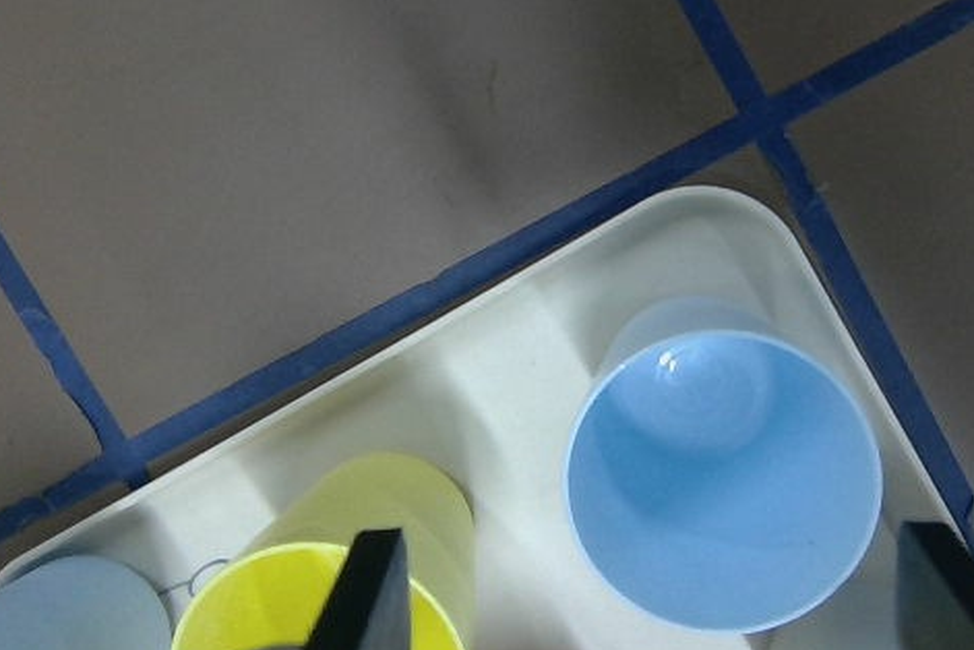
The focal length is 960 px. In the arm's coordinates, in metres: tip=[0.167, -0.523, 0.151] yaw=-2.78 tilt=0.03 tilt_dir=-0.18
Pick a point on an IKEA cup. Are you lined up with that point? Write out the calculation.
IKEA cup: pixel (722, 473)
Going straight down, the gripper lands at: (628, 347)
Offset right in the picture ≈ 0.029 m
Offset up in the picture ≈ -0.039 m
Picture right, in the arm's axes = (cos(yaw), sin(yaw)) = (cos(-2.78), sin(-2.78)) = (-0.935, -0.354)
Picture up, in the arm's axes = (-sin(yaw), cos(yaw)) = (0.354, -0.935)
Move = offset right × picture right + offset up × picture up = 0.029 × (-0.935, -0.354) + (-0.039) × (0.354, -0.935) = (-0.041, 0.026) m
New position = tip + move = (0.167, -0.523) + (-0.041, 0.026) = (0.126, -0.497) m
Distance to move = √((-0.041)² + 0.026²) = 0.049 m
Lined up (within 0.02 m)? 0.049 ≥ 0.02, so no
